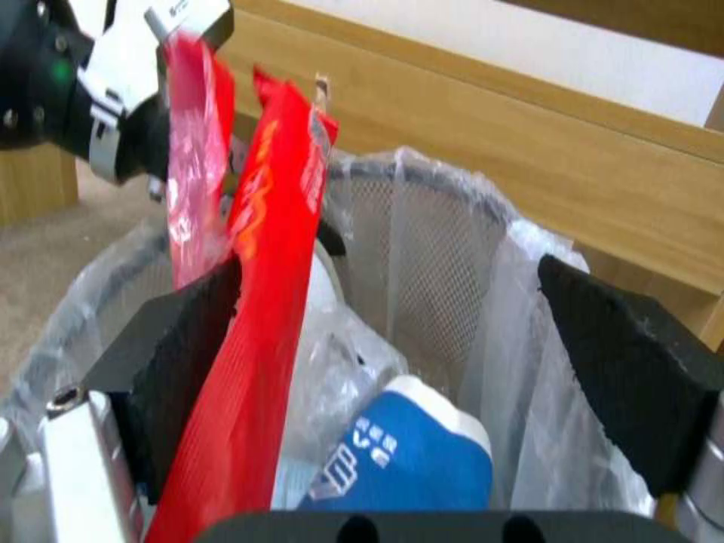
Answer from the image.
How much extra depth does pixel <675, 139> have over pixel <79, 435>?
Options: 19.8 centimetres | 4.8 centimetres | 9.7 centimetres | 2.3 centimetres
19.8 centimetres
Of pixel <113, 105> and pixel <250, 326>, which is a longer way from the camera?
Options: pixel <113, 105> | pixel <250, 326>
pixel <113, 105>
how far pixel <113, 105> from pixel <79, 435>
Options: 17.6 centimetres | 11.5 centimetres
17.6 centimetres
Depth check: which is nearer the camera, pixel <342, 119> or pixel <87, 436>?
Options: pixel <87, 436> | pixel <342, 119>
pixel <87, 436>
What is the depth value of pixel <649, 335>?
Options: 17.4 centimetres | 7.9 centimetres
7.9 centimetres
